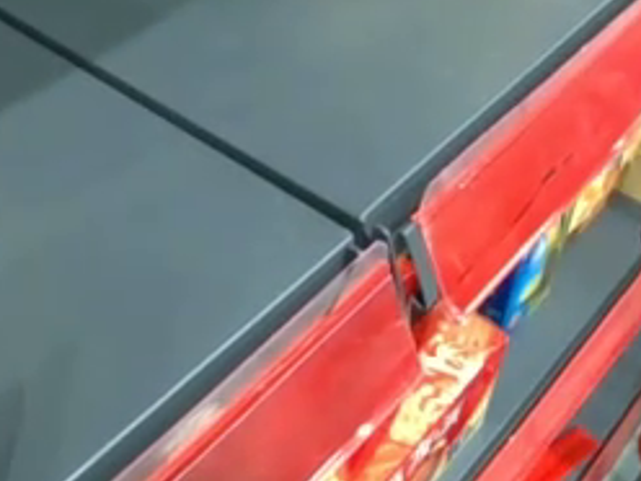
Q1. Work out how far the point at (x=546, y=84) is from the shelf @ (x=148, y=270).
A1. About 15.3 cm.

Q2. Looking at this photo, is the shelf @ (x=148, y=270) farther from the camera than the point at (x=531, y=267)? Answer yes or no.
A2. No.

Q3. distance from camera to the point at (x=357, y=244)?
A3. About 25.7 cm.

